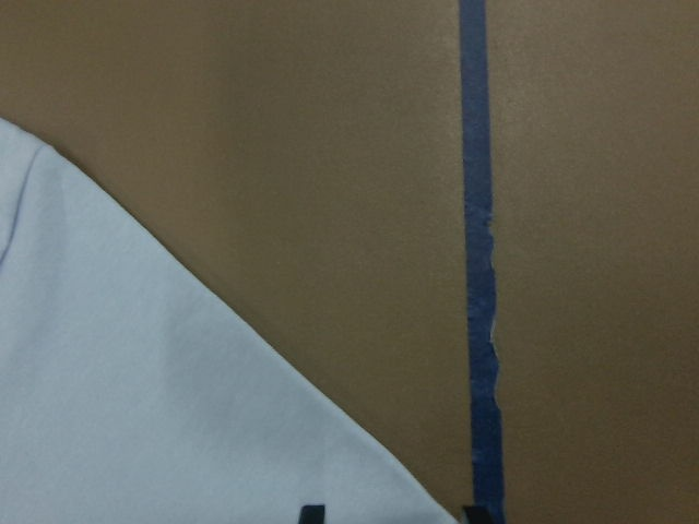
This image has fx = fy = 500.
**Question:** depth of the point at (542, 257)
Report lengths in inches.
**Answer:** About 7.0 inches from the camera.

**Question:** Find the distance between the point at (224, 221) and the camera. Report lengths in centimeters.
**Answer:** It's about 19.9 centimeters away.

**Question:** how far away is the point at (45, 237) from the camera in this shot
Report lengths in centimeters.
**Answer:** About 20.7 centimeters.

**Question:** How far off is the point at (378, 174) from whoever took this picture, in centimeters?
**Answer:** Approximately 19.3 centimeters.

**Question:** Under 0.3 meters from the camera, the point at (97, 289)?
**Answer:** yes

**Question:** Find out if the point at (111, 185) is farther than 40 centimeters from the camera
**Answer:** no

